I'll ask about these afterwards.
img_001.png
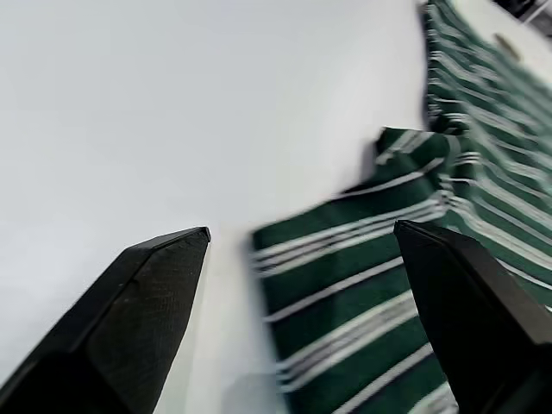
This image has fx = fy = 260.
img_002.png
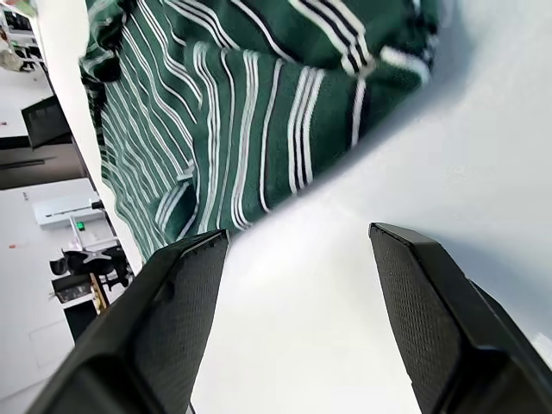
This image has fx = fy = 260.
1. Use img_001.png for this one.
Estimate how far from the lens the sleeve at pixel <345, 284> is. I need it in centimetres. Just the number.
11.6
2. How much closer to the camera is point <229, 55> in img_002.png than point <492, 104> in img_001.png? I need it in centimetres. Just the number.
11.7
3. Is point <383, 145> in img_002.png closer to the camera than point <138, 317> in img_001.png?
no
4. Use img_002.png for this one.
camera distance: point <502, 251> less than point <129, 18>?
yes
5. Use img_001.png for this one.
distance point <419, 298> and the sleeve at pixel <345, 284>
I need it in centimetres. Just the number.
3.9
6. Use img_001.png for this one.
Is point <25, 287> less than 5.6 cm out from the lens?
no
